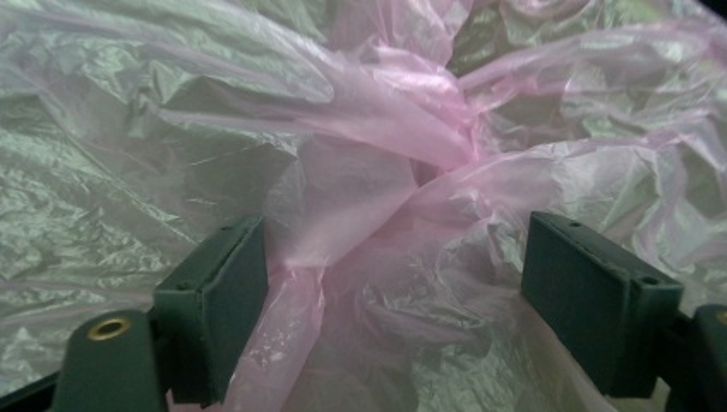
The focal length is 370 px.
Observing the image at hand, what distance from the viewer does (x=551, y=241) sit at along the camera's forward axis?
8.4 centimetres

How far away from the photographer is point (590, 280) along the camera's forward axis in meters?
0.07

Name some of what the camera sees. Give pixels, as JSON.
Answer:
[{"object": "pink plastic bag", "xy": [412, 172]}]

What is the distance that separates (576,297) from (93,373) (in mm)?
84

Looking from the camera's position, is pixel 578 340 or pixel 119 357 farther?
pixel 578 340

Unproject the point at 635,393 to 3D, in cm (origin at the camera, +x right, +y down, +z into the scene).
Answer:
(4.9, 3.4, 6.7)

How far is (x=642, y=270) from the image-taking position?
6.6 cm

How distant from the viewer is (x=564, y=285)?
0.263ft

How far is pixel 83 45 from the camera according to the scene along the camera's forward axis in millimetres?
106

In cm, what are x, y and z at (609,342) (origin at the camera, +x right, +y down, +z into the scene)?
(4.5, 2.5, 6.8)

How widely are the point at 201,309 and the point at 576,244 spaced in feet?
0.24

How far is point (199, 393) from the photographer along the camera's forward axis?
0.07 metres

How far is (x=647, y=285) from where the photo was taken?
6.1cm

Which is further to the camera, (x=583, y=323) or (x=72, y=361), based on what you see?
(x=583, y=323)

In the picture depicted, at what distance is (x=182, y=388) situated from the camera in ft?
0.21

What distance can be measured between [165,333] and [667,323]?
85mm
